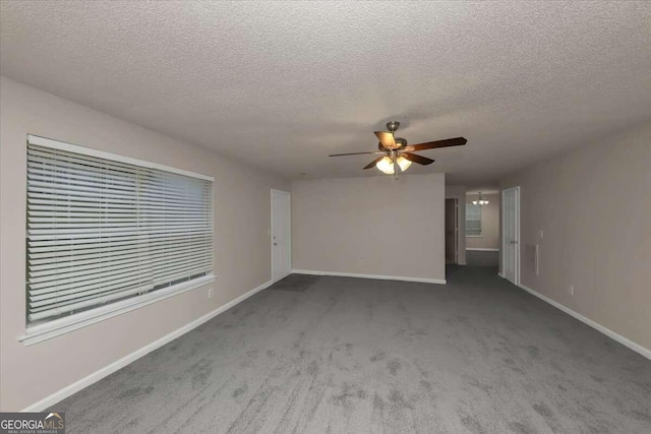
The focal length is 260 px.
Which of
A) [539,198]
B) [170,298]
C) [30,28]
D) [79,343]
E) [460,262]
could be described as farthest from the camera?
[460,262]

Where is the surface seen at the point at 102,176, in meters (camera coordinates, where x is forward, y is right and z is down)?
(2.30, -2.00, -0.37)

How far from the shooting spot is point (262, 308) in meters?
3.91

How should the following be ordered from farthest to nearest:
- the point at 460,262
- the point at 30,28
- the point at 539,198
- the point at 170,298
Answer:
the point at 460,262
the point at 539,198
the point at 170,298
the point at 30,28

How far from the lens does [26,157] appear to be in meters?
1.81

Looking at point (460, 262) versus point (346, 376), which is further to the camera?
point (460, 262)

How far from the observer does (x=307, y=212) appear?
6.24m

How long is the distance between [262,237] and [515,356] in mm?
4081

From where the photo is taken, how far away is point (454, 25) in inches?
49.1

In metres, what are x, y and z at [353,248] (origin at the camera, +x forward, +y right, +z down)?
(5.95, 0.65, 0.73)

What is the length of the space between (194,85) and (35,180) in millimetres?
1360

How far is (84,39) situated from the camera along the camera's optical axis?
134 centimetres

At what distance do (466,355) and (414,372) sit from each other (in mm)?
670

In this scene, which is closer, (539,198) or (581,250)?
(581,250)

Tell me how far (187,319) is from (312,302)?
1823 millimetres

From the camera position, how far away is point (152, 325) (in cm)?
272

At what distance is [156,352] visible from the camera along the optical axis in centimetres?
266

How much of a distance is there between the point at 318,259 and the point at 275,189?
199 centimetres

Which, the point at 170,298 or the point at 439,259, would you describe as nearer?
the point at 170,298

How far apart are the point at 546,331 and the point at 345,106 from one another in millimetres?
3520

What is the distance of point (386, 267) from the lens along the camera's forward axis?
5746mm

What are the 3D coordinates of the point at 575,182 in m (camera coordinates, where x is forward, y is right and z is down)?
(3.51, 3.42, -0.47)

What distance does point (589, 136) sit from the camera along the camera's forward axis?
296 cm
